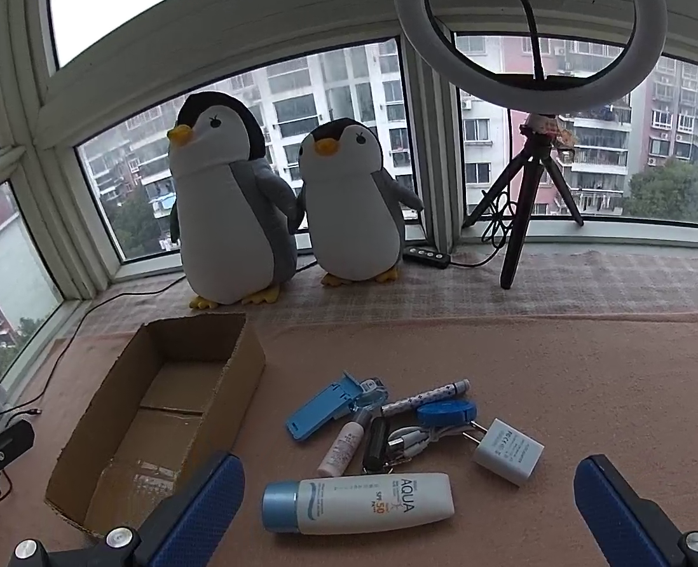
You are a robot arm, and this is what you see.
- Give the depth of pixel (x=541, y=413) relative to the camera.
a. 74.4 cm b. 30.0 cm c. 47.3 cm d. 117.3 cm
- b
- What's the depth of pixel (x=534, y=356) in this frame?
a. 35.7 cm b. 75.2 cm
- a
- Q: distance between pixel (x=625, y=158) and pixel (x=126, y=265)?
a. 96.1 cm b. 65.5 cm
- a
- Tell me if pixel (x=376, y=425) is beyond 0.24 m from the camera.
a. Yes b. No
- a
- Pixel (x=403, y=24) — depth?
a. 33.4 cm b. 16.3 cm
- a
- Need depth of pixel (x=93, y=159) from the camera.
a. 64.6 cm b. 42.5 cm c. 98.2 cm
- a
